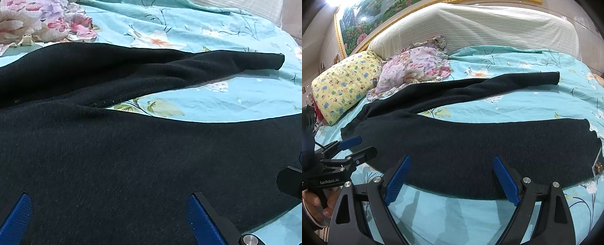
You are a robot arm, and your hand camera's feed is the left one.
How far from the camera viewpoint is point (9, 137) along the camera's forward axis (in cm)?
17.4

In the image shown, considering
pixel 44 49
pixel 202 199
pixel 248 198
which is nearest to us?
pixel 202 199

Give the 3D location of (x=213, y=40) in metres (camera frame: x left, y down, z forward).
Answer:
(-0.145, -0.182, 0.459)

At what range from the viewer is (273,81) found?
15.33 inches

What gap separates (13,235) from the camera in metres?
0.074

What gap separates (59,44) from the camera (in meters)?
0.237

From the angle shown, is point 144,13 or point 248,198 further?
point 144,13

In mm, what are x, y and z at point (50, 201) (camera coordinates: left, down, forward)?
(71, 57, 142)

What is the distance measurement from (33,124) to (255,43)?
2.047 feet

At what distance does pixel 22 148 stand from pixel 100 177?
76 millimetres

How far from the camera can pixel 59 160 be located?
17.1 centimetres

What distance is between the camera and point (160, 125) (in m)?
0.233

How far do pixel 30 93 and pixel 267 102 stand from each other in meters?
0.331

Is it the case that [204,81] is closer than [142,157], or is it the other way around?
[142,157]

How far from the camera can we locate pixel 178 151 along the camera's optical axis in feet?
0.686

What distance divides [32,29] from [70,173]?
31.4cm

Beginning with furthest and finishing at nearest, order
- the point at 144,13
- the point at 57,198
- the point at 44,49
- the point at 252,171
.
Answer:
the point at 144,13 > the point at 44,49 > the point at 252,171 > the point at 57,198

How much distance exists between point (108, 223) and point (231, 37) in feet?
1.936

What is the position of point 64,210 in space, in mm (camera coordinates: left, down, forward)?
(59, 62, 140)

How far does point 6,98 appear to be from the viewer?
0.686ft

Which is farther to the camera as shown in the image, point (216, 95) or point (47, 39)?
point (47, 39)

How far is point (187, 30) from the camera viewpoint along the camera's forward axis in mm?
541

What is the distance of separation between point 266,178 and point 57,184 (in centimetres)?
19.6
